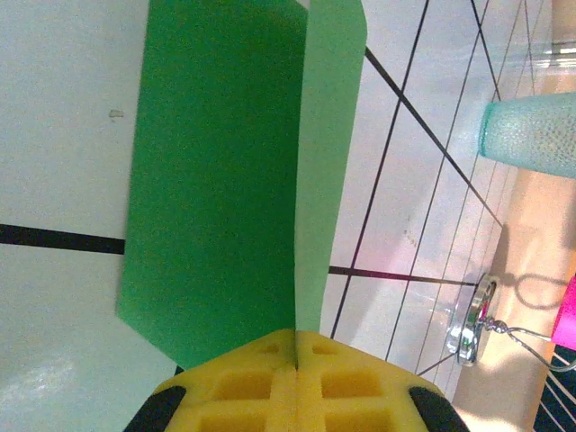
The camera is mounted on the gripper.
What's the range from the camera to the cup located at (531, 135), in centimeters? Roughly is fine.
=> 30
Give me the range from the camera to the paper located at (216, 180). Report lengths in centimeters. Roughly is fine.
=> 10
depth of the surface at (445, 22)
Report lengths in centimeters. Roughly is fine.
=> 22
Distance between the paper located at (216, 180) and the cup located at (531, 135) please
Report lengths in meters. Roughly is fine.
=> 0.31
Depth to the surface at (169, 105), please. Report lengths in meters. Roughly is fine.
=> 0.09
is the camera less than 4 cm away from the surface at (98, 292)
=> no
